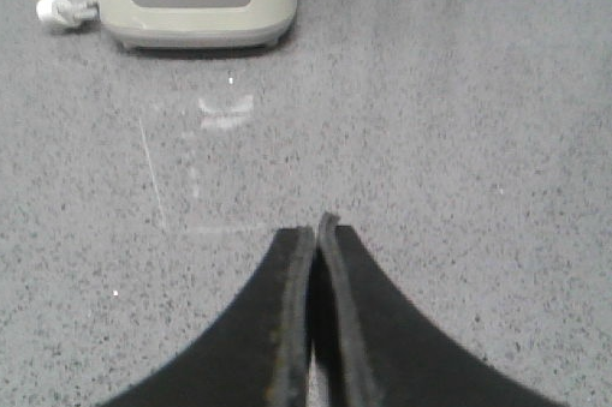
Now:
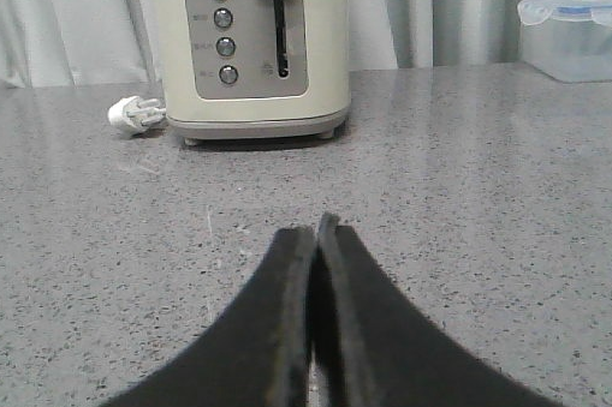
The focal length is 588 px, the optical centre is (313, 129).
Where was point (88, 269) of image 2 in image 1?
[33, 214]
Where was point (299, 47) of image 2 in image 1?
out of view
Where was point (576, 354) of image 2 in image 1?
[476, 318]
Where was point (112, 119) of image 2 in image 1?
[42, 16]
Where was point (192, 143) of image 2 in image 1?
[130, 47]
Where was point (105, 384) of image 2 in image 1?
[60, 351]
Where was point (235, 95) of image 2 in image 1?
[173, 5]
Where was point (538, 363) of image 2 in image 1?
[443, 327]
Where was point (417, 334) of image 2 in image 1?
on the gripper
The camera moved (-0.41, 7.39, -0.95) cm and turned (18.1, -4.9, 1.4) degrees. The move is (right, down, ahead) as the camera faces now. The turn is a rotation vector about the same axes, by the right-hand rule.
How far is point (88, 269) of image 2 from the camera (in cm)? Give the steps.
Same point in image 1: (33, 214)
Lens distortion: small
Without the rotation = (33, 214) rotated by (-18.1, 4.9, -1.4) degrees = (72, 419)
Shift in y = 419 - 269 = 150 px
Pixels from centre = 419 - 129 = 290 px
Depth = (focal length * move down - pixels from centre * move ahead) / shift = (588 * 7.39 - 290 * (-0.95)) / 150 = (4345.32 - (-275.5)) / 150 = 4620.82 / 150 = 30.8 cm
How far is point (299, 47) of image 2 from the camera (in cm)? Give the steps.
Same point in image 1: out of view, so can't triangulate
Depth by eye ~ 42.5 cm
